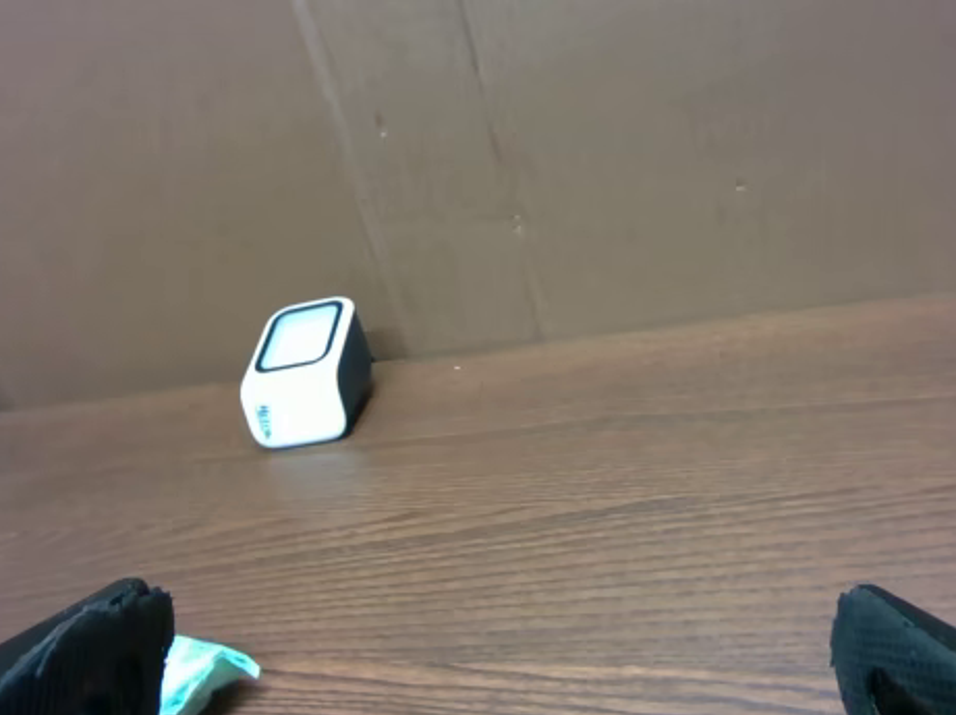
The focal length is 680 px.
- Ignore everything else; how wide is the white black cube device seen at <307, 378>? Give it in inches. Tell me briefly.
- About 4.4 inches across.
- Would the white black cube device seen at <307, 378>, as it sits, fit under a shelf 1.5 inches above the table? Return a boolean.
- false
